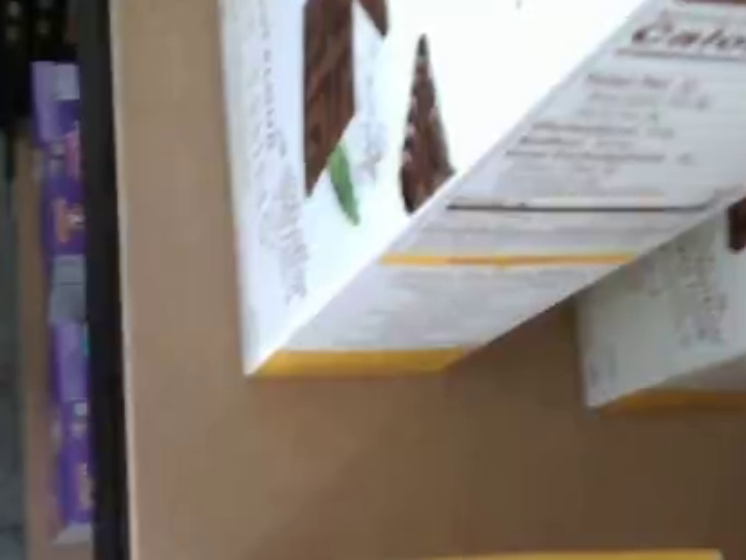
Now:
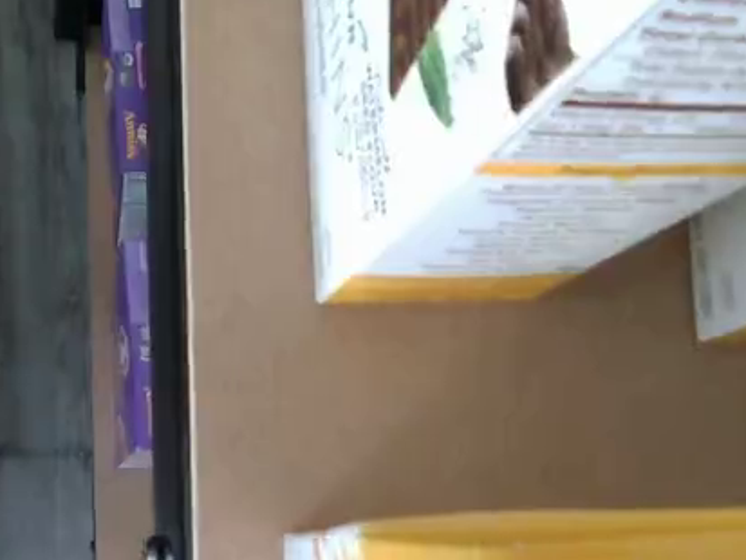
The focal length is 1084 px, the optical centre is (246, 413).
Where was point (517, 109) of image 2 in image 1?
[410, 211]
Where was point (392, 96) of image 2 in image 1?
[307, 195]
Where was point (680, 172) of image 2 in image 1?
[552, 260]
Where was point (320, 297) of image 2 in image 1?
[247, 370]
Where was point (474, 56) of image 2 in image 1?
[374, 166]
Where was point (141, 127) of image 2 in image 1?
[73, 212]
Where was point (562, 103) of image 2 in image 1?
[446, 207]
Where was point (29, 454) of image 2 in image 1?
out of view
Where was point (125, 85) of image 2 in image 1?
[56, 173]
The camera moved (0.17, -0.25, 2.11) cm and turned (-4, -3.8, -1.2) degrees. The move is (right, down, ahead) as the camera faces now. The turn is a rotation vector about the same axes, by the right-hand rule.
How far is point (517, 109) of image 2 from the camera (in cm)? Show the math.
Same point in image 1: (410, 211)
Lens distortion: small
Corrected for the turn = (410, 211) rotated by (4, 3.8, 1.2) degrees = (493, 133)
Disparity in x = 493 - 517 = -24 px
Pixels from centre = 493 - 246 = 247 px
Depth = (focal length · move right - pixels from centre · move ahead) / disparity = (1084 · 0.17 - 247 · 2.11) / (-24) = (184.28 - 521.17) / (-24) = -336.89 / (-24) = 14.0 cm
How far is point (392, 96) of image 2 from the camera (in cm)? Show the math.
Same point in image 1: (307, 195)
Lens distortion: small
Corrected for the turn = (307, 195) rotated by (4, 3.8, 1.2) degrees = (387, 116)
Disparity in y = 116 - 96 = 20 px
Pixels from centre = 116 - 413 = -297 px
Depth = (focal length · move down - pixels from centre · move ahead) / disparity = (1084 · (-0.25) - (-297) · 2.11) / 20 = (-271 - (-626.67)) / 20 = 355.67 / 20 = 17.8 cm
